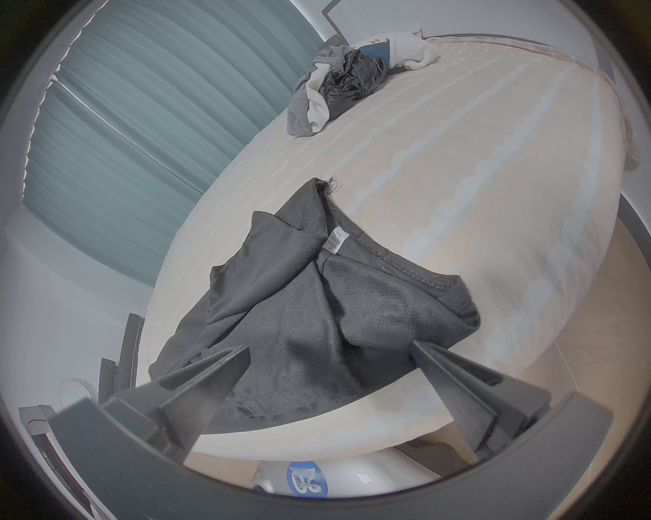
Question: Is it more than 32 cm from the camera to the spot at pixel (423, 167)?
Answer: no

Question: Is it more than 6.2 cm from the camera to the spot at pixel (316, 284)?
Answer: yes

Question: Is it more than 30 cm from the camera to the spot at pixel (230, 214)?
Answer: yes

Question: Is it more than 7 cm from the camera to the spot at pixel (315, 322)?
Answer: yes

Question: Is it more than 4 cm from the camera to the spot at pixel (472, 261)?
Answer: yes

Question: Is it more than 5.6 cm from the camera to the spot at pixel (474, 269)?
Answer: yes

